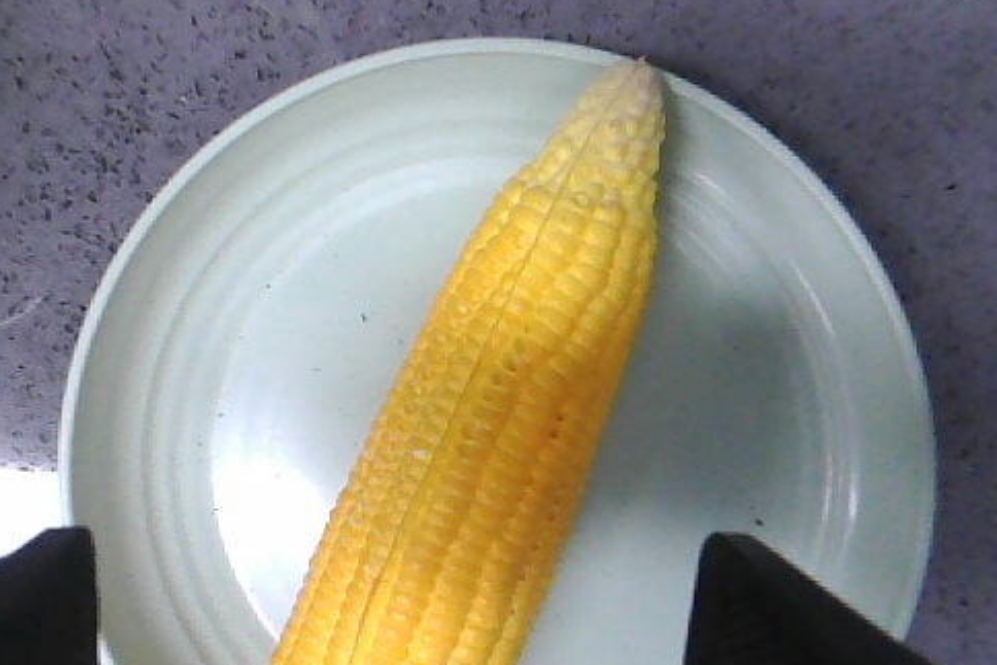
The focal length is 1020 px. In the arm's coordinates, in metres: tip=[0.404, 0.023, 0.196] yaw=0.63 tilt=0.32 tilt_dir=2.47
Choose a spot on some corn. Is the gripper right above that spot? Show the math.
Corn: at (452, 517)
Going straight down, the gripper lands at: (431, 468)
Offset right in the picture ≈ 0.004 m
Offset up in the picture ≈ -0.009 m
Picture right, in the arm's axes = (cos(yaw), sin(yaw)) = (cos(0.63), sin(0.63)) = (0.808, 0.589)
Picture up, in the arm's axes = (-sin(yaw), cos(yaw)) = (-0.589, 0.808)
Move = offset right · picture right + offset up · picture up = 0.004 · (0.808, 0.589) + (-0.009) · (-0.589, 0.808) = (0.009, -0.005) m
Target = tip + move = (0.404, 0.023) + (0.009, -0.005) = (0.413, 0.018) m
Distance to move = √(0.009² + (-0.005)²) = 0.010 m
Lined up (within 0.02 m)? 0.010 < 0.02, so yes
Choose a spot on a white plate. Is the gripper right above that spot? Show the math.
White plate: at (260, 305)
Going straight down, the gripper lands at: (431, 468)
Offset right in the picture ≈ -0.044 m
Offset up in the picture ≈ 0.032 m
Picture right, in the arm's axes = (cos(yaw), sin(yaw)) = (cos(0.63), sin(0.63)) = (0.808, 0.589)
Picture up, in the arm's axes = (-sin(yaw), cos(yaw)) = (-0.589, 0.808)
Move = offset right · picture right + offset up · picture up = -0.044 · (0.808, 0.589) + 0.032 · (-0.589, 0.808) = (-0.054, 0.000) m
Target = tip + move = (0.404, 0.023) + (-0.054, 0.000) = (0.350, 0.023) m
Distance to move = √((-0.054)² + 0.000²) = 0.054 m
Lined up (within 0.02 m)? 0.054 ≥ 0.02, so no
